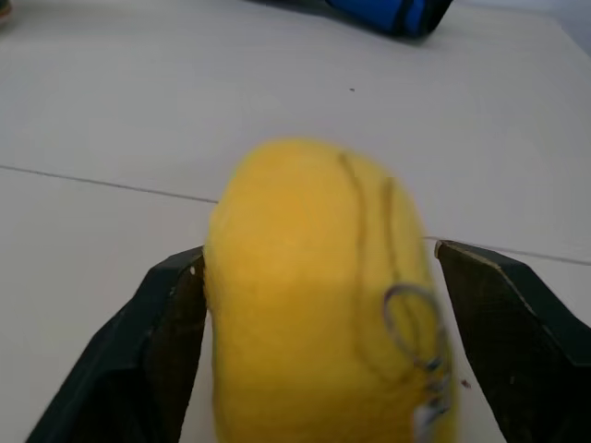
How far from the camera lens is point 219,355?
72 millimetres

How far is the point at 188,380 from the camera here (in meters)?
0.072

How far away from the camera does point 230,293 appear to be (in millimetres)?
72

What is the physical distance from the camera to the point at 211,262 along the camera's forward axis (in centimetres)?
7.9

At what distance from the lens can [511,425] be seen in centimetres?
6.8

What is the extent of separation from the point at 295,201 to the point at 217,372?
0.039m

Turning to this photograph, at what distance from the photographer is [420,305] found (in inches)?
2.77

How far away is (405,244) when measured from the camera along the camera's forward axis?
0.257ft

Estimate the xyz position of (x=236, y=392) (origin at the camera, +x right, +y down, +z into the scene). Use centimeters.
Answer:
(-1.0, 3.2, 6.7)

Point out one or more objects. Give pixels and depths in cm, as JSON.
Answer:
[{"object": "yellow toy", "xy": [319, 295], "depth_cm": 7.0}]

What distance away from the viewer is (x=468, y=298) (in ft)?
0.270

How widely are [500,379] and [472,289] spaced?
0.062 feet

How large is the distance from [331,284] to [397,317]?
14mm

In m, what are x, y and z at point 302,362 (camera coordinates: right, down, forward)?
(0.002, 0.026, 0.066)

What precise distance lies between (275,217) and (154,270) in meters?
0.027
